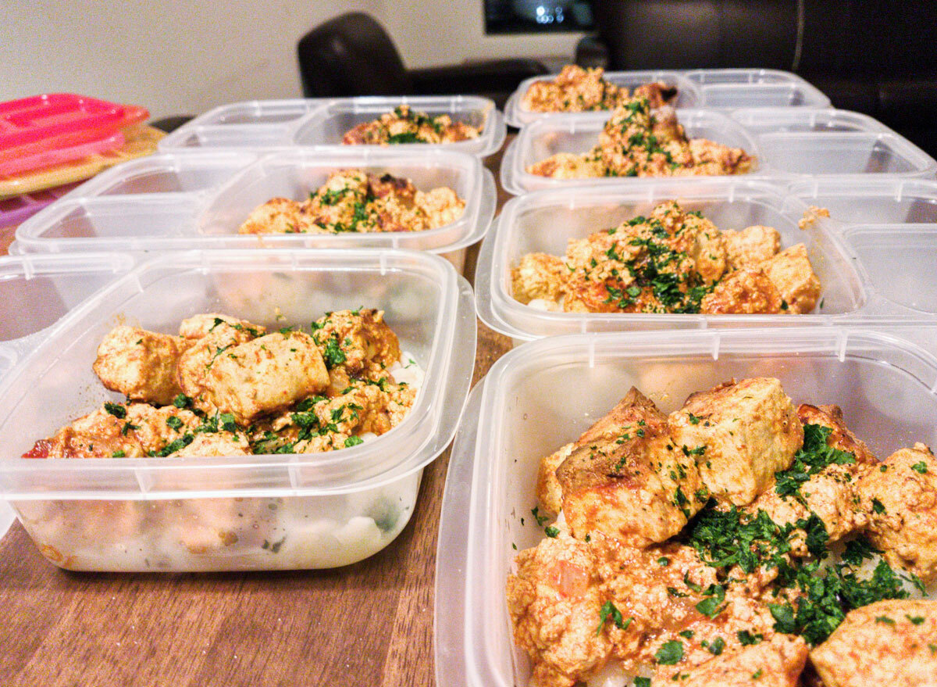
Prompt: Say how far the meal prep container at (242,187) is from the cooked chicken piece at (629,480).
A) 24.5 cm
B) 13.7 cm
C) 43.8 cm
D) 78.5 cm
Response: A) 24.5 cm

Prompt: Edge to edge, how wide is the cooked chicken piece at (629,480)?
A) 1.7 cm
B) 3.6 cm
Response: B) 3.6 cm

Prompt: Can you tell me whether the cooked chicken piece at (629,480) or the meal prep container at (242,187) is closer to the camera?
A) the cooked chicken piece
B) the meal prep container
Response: A) the cooked chicken piece

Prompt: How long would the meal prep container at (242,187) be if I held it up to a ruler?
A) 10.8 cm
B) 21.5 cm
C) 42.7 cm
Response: B) 21.5 cm

